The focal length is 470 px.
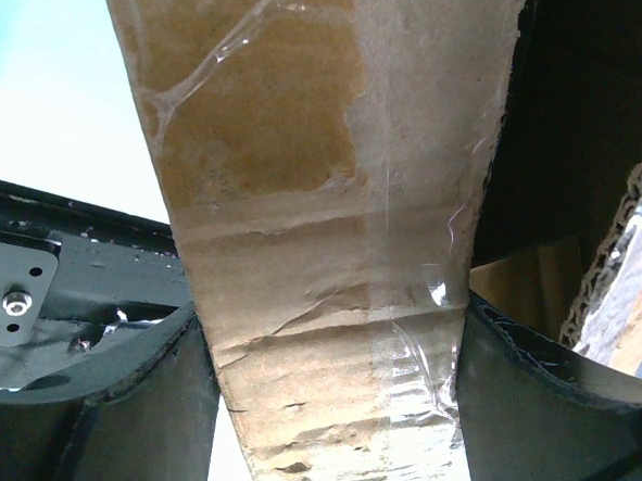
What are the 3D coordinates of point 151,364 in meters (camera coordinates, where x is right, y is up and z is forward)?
(-0.032, -0.024, 0.091)

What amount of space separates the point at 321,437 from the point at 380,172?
8.2 centimetres

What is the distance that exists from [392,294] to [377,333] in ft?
0.039

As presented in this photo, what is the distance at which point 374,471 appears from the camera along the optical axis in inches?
5.72

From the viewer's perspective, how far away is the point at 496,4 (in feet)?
0.240

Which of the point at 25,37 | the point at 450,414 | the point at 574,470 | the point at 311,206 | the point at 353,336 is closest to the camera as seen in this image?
the point at 574,470

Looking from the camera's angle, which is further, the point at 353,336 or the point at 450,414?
the point at 450,414

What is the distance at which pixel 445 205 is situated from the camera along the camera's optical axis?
0.094 m

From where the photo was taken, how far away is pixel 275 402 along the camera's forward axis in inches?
4.76

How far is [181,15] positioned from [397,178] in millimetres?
45

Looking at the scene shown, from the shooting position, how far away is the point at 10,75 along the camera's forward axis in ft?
0.750

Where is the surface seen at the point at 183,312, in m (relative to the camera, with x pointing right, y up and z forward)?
(-0.034, -0.018, 0.118)

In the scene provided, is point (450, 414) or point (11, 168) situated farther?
point (11, 168)

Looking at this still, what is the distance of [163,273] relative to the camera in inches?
12.59

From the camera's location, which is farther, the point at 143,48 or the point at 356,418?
the point at 356,418

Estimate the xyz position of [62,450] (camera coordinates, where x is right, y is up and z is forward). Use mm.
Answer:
(-34, -27, 63)

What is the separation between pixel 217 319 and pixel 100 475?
38mm

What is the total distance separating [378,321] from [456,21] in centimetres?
6.6

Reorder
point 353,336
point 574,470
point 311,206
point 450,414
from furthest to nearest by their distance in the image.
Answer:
point 450,414 → point 353,336 → point 311,206 → point 574,470

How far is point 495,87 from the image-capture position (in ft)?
0.266

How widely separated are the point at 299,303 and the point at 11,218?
22.6 cm

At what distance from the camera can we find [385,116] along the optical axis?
8.2cm

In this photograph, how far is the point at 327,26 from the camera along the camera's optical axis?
7.2cm
